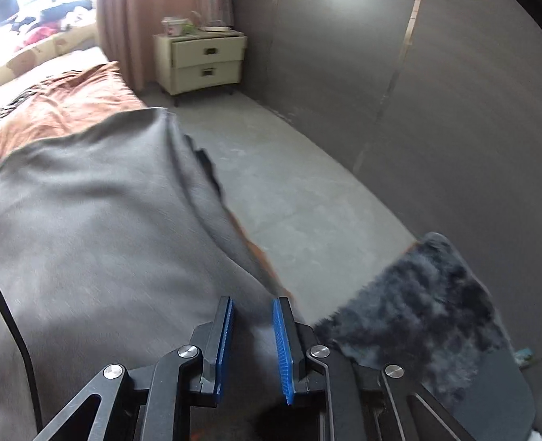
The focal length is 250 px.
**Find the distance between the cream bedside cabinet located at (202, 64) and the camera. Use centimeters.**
131.6 centimeters

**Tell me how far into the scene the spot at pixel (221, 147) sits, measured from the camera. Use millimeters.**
1110 millimeters

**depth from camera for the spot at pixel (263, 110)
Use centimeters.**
146.7 centimeters

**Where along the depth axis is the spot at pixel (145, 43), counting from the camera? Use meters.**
1.234 meters

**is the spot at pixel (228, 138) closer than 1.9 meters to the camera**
Yes

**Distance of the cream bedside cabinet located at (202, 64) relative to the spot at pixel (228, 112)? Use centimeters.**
37.5 centimeters

